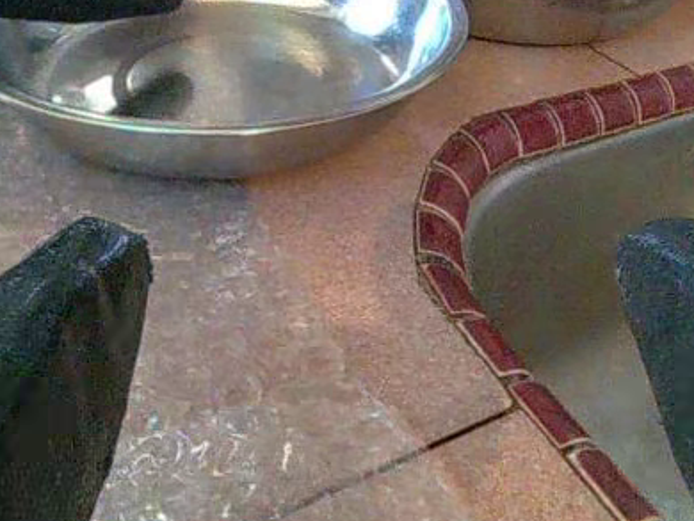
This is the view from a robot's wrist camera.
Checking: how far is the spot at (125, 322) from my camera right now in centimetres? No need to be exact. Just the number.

9

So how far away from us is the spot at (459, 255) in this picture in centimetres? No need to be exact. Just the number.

20

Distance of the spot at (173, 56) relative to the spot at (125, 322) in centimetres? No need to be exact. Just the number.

19

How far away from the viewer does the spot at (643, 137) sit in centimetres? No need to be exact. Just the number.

27

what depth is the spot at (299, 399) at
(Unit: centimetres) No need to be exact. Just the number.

15

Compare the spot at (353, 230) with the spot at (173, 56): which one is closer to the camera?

spot at (353, 230)

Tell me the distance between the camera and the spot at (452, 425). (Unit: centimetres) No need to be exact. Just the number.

15

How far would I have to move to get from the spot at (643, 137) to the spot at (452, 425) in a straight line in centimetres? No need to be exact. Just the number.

17

